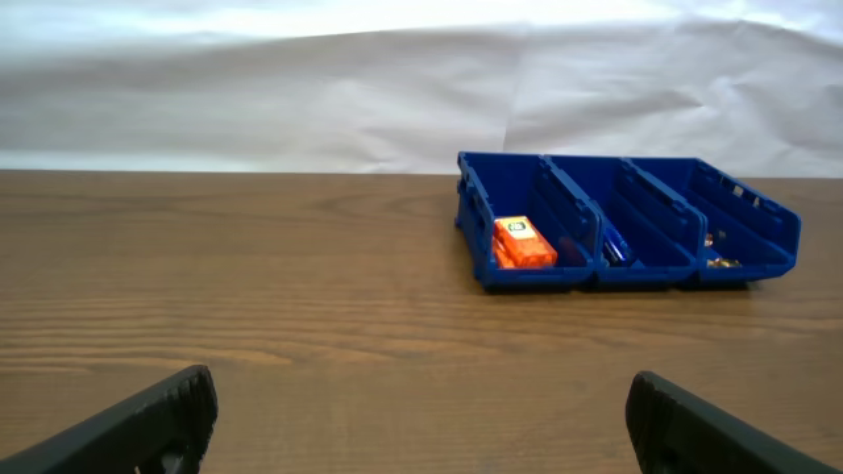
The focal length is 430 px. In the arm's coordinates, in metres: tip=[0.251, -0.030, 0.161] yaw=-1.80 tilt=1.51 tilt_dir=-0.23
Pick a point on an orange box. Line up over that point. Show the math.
Orange box: at (528, 249)
Spot straight below the gripper: below the image
Offset right in the image ≈ 0.097 m
Offset up in the image ≈ 0.271 m
Image right, in the arm's axes = (cos(yaw), sin(yaw)) = (cos(-1.80), sin(-1.80)) = (-0.227, -0.974)
Image up, in the arm's axes = (-sin(yaw), cos(yaw)) = (0.974, -0.227)
Move = offset right * image right + offset up * image up = 0.097 * (-0.227, -0.974) + 0.271 * (0.974, -0.227) = (0.242, -0.156) m
Target = tip + move = (0.251, -0.030) + (0.242, -0.156) = (0.493, -0.186) m
Distance to move = sqrt(0.242^2 + (-0.156)^2) = 0.288 m
Lined up before moving (within 0.02 m)? 0.288 >= 0.02, so no
